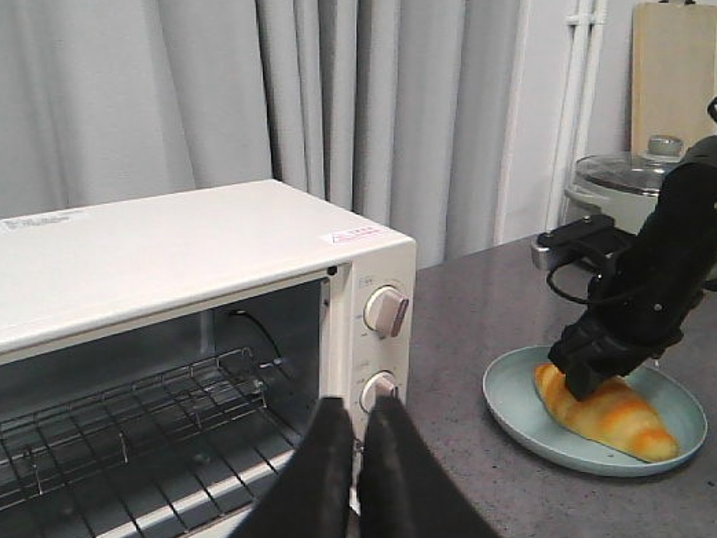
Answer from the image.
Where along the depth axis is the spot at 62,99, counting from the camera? Close to 62.8 centimetres.
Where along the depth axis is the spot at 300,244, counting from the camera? Close to 47.8 centimetres.
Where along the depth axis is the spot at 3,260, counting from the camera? Close to 43.7 centimetres.
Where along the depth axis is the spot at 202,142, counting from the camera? Close to 72.9 centimetres.
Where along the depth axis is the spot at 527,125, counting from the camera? Close to 103.8 centimetres.
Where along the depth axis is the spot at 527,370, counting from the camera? Close to 68.7 centimetres.
